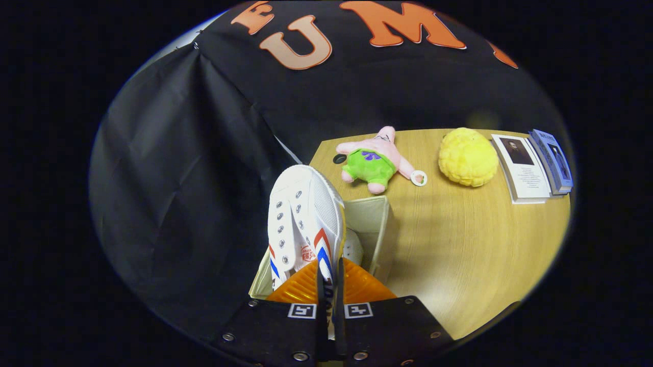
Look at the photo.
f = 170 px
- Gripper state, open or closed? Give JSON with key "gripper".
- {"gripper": "closed"}
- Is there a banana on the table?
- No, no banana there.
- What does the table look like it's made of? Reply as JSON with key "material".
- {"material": "wood"}
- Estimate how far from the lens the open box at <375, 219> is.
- It's about 31.4 centimetres away.
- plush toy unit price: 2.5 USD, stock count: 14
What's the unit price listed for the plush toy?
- The plush toy's unit price is 2.5 USD.
